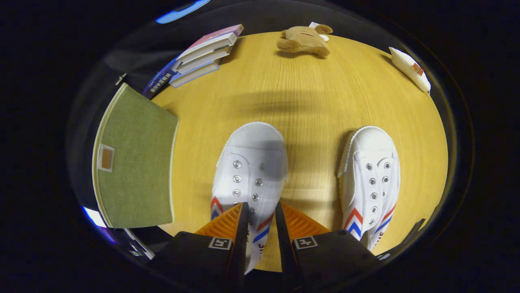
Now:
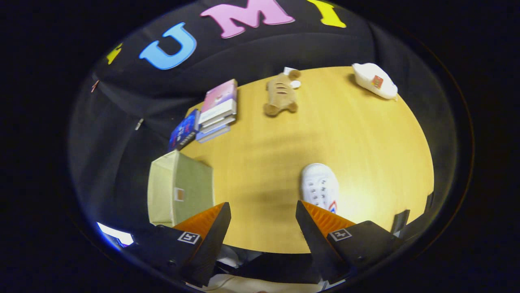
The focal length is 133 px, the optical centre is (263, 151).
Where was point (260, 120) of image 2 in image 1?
[269, 58]
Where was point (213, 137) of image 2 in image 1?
[193, 78]
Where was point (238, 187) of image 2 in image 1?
[207, 154]
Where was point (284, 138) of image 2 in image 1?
[304, 83]
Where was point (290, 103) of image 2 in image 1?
[319, 46]
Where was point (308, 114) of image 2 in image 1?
[341, 66]
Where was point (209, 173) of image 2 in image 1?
[171, 126]
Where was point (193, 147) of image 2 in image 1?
[165, 93]
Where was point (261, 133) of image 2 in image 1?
[266, 73]
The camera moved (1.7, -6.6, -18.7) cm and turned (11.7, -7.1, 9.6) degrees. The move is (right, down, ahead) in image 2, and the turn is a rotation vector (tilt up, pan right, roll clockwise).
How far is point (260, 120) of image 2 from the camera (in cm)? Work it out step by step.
Match in image 1: (269, 58)
Lens distortion: too large to triangulate
Estimated depth: about 48.4 cm
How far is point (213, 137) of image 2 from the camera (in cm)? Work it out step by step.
Match in image 1: (193, 78)
Lens distortion: too large to triangulate
Estimated depth: about 54.9 cm
